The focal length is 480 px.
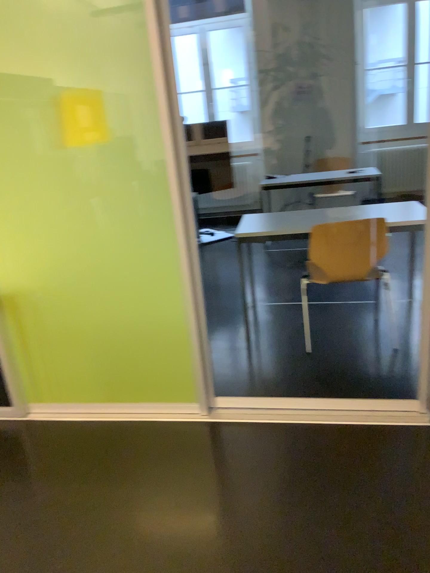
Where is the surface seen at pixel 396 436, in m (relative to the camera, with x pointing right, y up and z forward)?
(0.82, -0.70, 2.13)

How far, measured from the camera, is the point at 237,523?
1.74 m

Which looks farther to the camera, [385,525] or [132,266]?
[132,266]

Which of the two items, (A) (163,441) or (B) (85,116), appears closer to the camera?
(B) (85,116)

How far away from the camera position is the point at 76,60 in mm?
1961

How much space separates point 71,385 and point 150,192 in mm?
1125

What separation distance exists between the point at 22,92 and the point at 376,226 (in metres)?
1.99

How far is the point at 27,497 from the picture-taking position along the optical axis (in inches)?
79.0

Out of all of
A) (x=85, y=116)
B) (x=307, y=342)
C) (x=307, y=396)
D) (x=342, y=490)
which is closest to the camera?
(x=342, y=490)

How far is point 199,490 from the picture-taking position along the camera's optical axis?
1.93 meters

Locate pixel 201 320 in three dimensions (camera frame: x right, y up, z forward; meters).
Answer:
(-0.06, -0.19, 2.31)

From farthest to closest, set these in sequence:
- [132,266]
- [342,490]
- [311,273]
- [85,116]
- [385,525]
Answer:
[311,273]
[132,266]
[85,116]
[342,490]
[385,525]

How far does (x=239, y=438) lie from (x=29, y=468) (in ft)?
3.20

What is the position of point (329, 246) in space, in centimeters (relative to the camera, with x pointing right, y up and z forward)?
(67, 20, 276)

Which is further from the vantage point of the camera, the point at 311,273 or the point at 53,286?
the point at 311,273

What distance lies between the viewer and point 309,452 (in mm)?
2082

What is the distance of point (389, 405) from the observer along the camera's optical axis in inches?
89.9

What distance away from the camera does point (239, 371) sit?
278 cm

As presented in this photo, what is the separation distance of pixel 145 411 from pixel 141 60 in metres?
1.65

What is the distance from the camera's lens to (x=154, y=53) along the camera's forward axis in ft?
6.16

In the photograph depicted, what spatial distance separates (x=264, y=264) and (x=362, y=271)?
1.92 metres

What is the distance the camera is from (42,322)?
2416 mm

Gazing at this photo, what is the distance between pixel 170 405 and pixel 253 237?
1.22 meters
